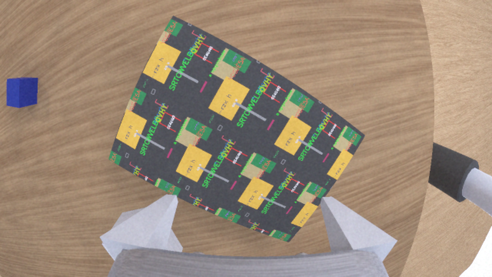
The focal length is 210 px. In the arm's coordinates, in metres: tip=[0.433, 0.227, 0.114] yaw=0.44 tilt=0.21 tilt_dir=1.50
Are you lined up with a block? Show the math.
Block: at (21, 91)
Where the gripper would land: (241, 159)
Error right in the image ≈ -0.242 m
Error up in the image ≈ 0.073 m
Image right, in the arm's axes = (cos(yaw), sin(yaw)) = (cos(0.44), sin(0.44)) = (0.905, 0.426)
Image up, in the arm's axes = (-sin(yaw), cos(yaw)) = (-0.426, 0.905)
Move = error right × image right + error up × image up = -0.242 × (0.905, 0.426) + 0.073 × (-0.426, 0.905) = (-0.250, -0.037) m
Goal = tip + move = (0.433, 0.227) + (-0.250, -0.037) = (0.183, 0.190) m
Length of the move = √((-0.250)² + (-0.037)²) = 0.253 m
Lined up (within 0.02 m)? 0.253 ≥ 0.02, so no
